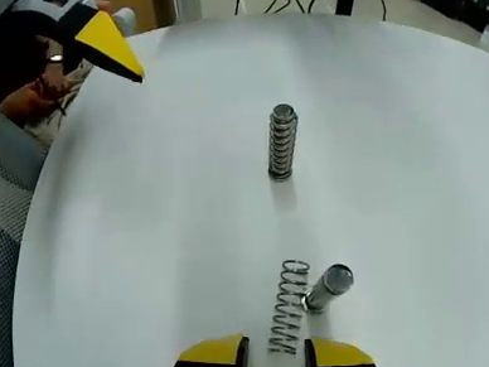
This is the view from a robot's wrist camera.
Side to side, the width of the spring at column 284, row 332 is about 0.017 m.
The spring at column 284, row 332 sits 0.140 m from the camera.
